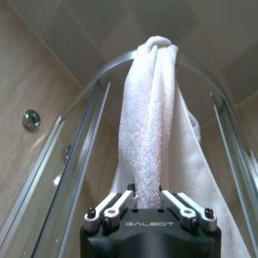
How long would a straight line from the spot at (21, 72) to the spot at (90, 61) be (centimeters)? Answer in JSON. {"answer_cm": 44.0}
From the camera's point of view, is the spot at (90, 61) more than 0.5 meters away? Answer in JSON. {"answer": true}
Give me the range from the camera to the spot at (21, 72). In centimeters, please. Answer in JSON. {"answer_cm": 106.6}
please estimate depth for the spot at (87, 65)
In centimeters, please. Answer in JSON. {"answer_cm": 130.5}
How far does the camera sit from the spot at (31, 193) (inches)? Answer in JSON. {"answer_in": 33.0}
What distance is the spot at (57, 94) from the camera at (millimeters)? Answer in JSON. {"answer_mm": 1214}
